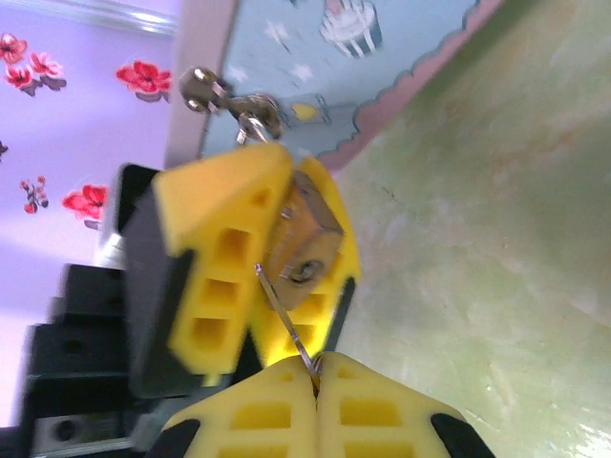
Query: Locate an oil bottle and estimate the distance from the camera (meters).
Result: not visible
